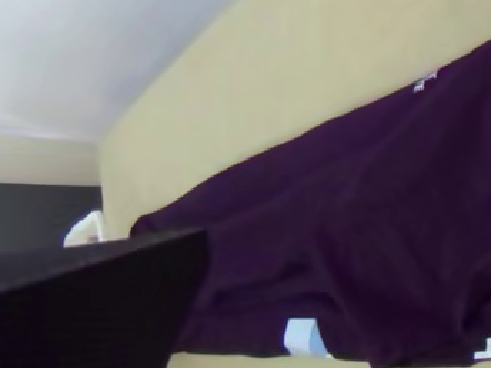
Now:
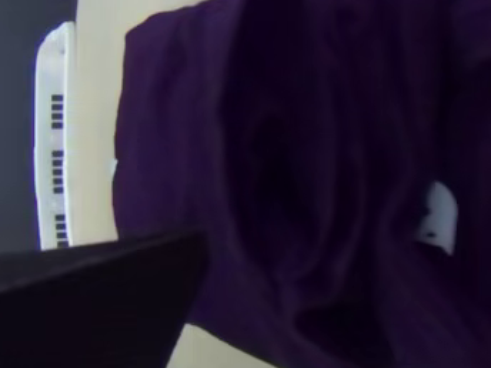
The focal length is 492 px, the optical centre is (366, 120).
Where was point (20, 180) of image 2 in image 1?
hidden
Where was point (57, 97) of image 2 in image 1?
hidden
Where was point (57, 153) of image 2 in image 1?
hidden
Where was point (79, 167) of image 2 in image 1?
hidden
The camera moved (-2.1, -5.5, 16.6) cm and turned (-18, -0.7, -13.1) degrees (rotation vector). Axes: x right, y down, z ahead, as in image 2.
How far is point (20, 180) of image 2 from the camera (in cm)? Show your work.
Match in image 1: hidden, so can't triangulate
Estimated depth ≈ 132.4 cm
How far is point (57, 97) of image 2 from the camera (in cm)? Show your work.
Match in image 1: hidden, so can't triangulate
Estimated depth ≈ 94.8 cm
